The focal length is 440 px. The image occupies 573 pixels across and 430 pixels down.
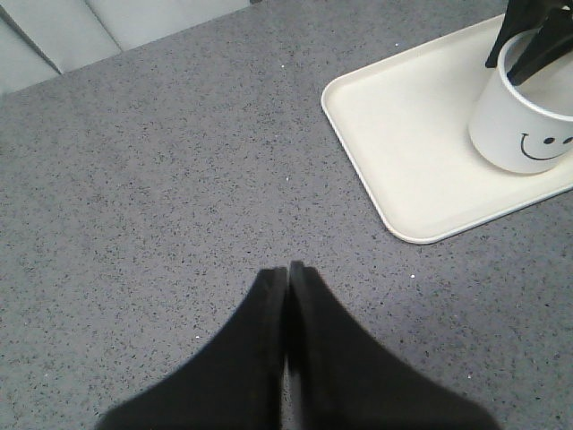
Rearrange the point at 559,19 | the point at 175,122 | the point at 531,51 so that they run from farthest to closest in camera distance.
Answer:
the point at 175,122, the point at 531,51, the point at 559,19

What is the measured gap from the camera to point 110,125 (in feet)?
1.777

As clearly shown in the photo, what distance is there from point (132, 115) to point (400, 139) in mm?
324

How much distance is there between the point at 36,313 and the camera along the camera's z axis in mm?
424

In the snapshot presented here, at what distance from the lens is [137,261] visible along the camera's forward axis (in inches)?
17.06

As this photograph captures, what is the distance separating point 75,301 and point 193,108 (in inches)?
9.78

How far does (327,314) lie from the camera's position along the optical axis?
3.56 inches

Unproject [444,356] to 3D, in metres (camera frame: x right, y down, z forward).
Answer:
(0.120, 0.123, 0.336)

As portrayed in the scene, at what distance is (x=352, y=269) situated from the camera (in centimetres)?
38.7

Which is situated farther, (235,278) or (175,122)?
(175,122)

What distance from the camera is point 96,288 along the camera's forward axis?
42.6 centimetres

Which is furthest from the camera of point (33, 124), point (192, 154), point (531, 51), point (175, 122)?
point (33, 124)

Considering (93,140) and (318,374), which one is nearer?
(318,374)

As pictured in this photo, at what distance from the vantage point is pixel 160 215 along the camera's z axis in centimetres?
45.7

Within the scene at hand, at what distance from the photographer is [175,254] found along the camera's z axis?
429mm

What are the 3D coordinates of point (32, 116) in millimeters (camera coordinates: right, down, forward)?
(-333, -102, 579)

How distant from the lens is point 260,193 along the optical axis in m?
0.448

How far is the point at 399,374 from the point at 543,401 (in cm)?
31.4

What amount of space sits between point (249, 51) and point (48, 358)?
40.7 centimetres

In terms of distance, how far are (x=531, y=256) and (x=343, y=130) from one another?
0.693 ft

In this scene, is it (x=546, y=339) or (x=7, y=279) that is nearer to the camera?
(x=546, y=339)

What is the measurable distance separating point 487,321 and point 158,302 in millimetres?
281

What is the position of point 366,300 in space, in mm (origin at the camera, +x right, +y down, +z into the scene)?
(67, 89, 370)
